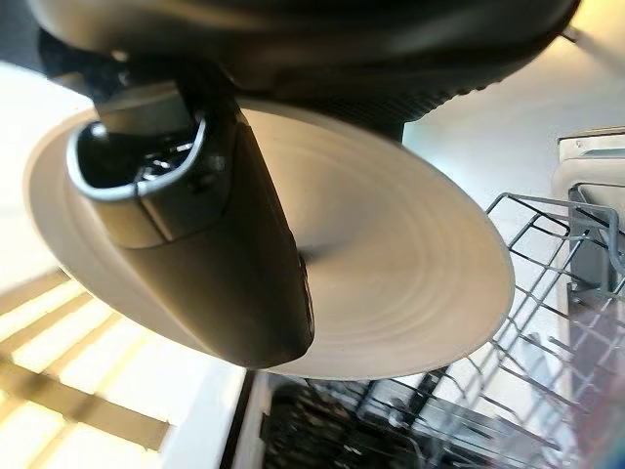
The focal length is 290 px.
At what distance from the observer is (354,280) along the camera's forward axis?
0.468 feet

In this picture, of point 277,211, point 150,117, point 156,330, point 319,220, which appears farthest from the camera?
point 156,330

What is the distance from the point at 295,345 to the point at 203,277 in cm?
4.0

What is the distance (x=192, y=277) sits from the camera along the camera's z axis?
0.201ft

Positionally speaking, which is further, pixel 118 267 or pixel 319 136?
pixel 118 267

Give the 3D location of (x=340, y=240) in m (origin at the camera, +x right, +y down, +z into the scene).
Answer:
(0.012, -0.001, 0.122)

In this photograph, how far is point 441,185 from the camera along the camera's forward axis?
8.4 cm

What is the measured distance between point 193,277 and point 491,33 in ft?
0.22

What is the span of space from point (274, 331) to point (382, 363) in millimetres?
122

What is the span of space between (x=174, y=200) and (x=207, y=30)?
2.6 centimetres

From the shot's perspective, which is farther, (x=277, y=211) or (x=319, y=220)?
(x=319, y=220)

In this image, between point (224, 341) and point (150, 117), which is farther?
point (224, 341)

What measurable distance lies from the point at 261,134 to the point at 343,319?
117 millimetres

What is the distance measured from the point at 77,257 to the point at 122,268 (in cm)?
2.0

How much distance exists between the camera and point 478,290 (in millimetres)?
115

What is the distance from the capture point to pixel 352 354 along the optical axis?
183 mm

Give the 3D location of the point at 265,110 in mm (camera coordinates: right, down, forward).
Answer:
(-11, -30, 67)

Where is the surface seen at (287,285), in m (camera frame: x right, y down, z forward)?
(-0.006, 0.011, 0.077)

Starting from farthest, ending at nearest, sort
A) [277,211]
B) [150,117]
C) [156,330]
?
[156,330] → [277,211] → [150,117]

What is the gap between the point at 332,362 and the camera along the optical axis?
19.1cm

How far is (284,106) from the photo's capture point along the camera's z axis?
0.220ft

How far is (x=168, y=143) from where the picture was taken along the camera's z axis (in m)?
0.05

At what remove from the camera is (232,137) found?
0.173ft
